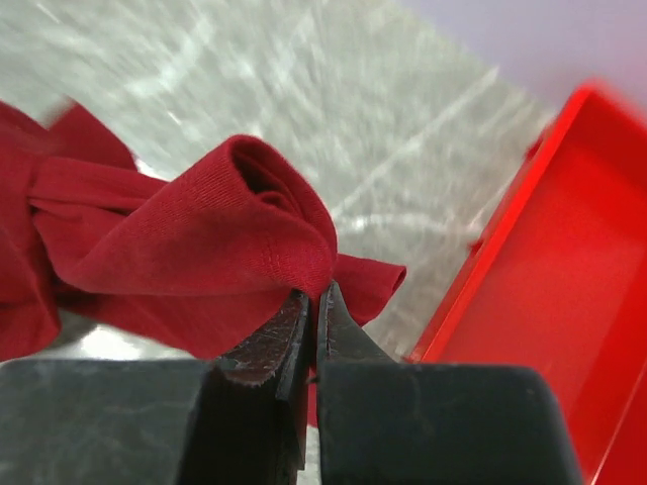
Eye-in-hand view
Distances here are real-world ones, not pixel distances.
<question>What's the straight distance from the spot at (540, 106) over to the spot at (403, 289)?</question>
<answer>about 30.2 cm</answer>
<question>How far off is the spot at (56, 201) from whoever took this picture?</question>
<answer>about 26.0 cm</answer>
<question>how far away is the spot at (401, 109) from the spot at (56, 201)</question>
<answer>about 36.7 cm</answer>
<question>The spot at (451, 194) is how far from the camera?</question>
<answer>about 47.0 cm</answer>
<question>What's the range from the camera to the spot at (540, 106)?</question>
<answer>about 50.8 cm</answer>
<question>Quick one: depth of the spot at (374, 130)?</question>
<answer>about 46.6 cm</answer>
